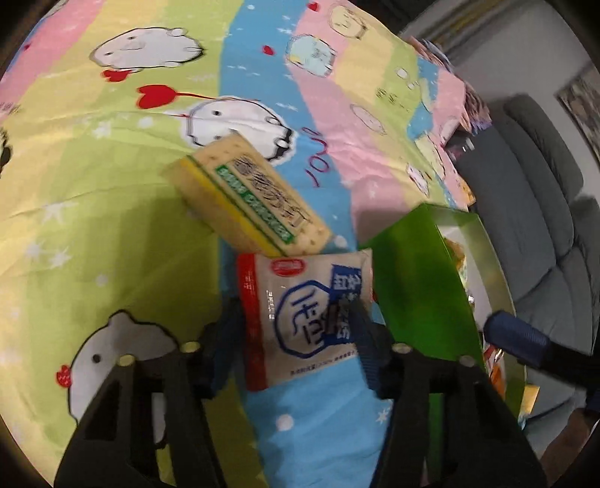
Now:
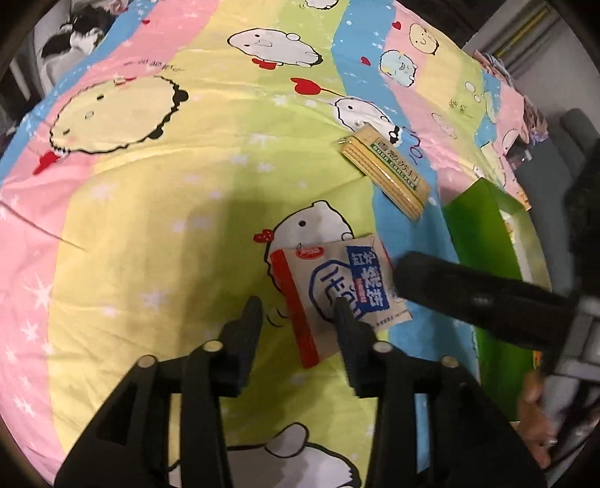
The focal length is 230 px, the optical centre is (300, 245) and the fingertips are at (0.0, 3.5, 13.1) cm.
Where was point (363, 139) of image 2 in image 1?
[207, 160]
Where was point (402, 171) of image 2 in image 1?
[271, 210]
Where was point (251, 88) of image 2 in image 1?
[79, 119]
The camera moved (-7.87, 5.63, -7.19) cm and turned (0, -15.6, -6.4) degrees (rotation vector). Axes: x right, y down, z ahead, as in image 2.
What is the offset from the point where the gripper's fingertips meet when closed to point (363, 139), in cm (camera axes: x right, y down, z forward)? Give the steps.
Match in image 1: (207, 160)
Lens distortion: too large to triangulate
Depth ≈ 20.1 cm
Right of the camera ≈ 6.1 cm
Down from the camera ≈ -10.2 cm
From the fingertips = (right, down, depth) − fingertips = (6.1, -10.2, 20.1) − (0.0, 3.5, 13.1) = (6.1, -13.7, 7.0) cm
Is that point where the fingertips would close? no
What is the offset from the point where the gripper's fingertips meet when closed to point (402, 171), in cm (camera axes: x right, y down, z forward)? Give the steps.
Match in image 1: (271, 210)
Lens distortion: too large to triangulate
Depth ≈ 20.7 cm
Right of the camera ≈ 10.3 cm
Down from the camera ≈ -7.4 cm
From the fingertips = (right, down, depth) − fingertips = (10.3, -7.4, 20.7) − (0.0, 3.5, 13.1) = (10.3, -10.9, 7.6) cm
Is that point where the fingertips would close? no
